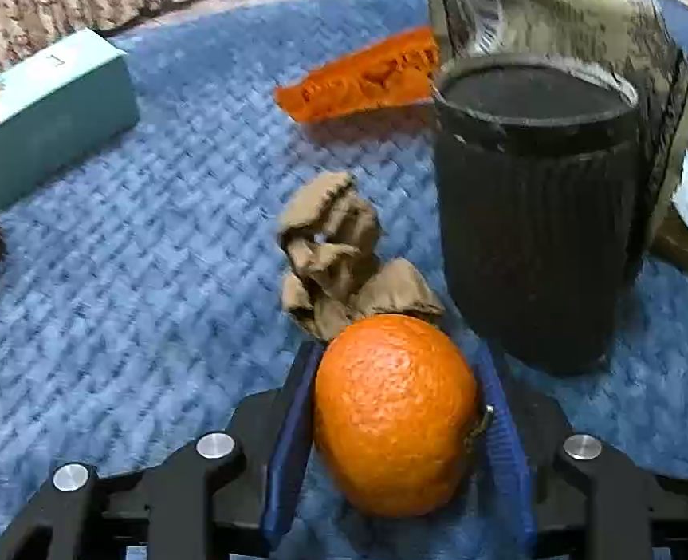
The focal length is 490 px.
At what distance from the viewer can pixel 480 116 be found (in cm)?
10.7

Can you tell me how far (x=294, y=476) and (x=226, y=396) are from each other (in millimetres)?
66

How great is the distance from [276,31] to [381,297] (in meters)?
0.257

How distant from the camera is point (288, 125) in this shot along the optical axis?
241 millimetres

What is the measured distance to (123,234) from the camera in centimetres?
19.9

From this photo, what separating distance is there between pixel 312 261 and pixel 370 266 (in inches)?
0.91

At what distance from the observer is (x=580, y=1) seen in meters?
0.114

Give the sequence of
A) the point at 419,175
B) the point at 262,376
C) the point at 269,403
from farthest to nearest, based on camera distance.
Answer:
the point at 419,175
the point at 262,376
the point at 269,403

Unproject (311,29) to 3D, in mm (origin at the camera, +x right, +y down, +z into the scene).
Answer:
(-26, -174, 313)

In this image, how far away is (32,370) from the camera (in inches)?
6.12

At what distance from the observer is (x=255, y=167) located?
0.221m

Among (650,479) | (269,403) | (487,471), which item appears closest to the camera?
(650,479)

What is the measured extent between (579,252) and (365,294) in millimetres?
61

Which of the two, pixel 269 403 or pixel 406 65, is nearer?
pixel 269 403

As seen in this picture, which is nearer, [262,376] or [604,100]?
[604,100]

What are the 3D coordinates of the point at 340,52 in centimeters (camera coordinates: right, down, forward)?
(-0.5, -14.5, 29.3)

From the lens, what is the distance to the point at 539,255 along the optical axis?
11.9 centimetres

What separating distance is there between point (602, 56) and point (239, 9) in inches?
12.73

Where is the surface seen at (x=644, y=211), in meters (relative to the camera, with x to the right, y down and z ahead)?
(0.092, -0.019, 0.130)

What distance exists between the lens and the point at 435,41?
0.632 ft

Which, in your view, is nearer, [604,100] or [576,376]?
[604,100]

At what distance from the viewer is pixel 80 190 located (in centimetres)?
22.3

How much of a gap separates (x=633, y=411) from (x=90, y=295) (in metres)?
0.196
